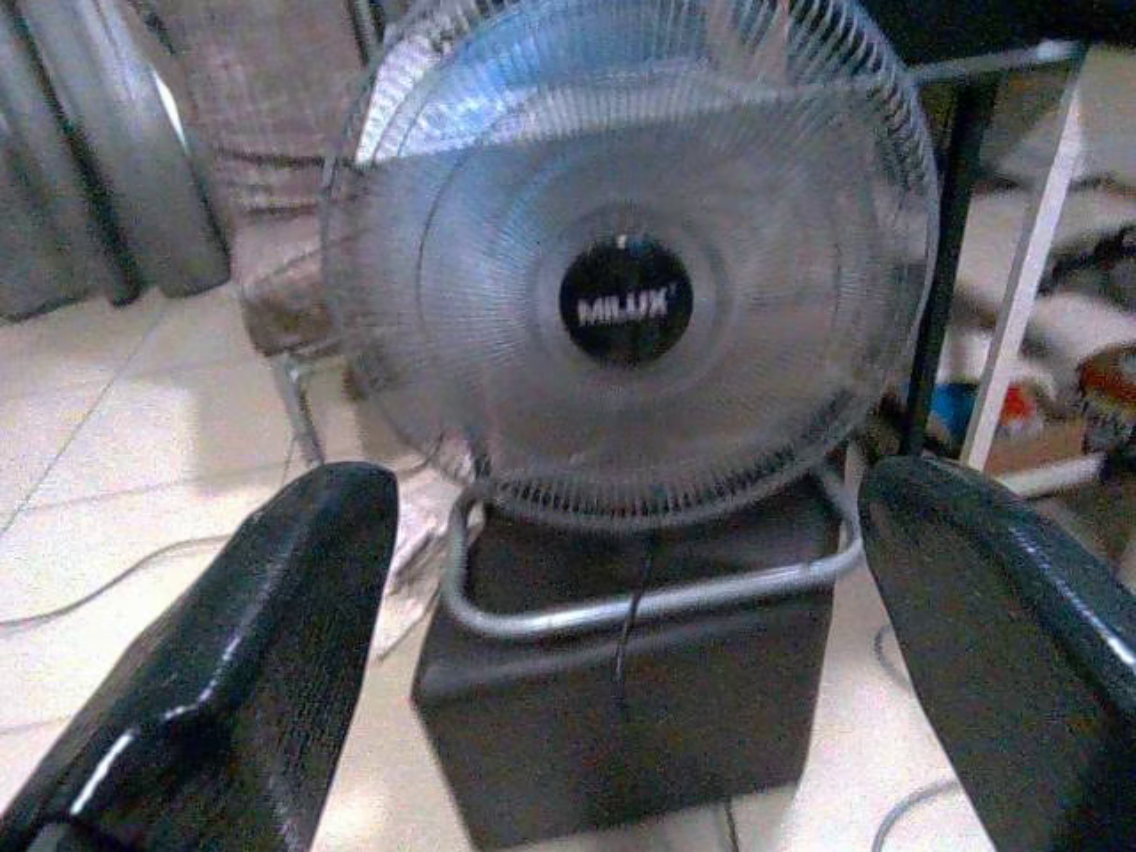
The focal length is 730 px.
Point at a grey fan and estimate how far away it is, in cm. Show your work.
Location: (631, 267)
Endpoints: (327, 265), (929, 265)
Span in pixels = 929 - 327 = 602 px
Real span ≈ 42.0 cm
Distance = focal length · real span / span in pixels = 730 · 42.0 / 602 = 50.9 cm
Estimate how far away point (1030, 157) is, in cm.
75.6
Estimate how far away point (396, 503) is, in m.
0.104
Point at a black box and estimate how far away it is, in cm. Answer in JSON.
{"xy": [632, 693], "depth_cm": 63.3}
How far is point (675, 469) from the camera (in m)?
0.580
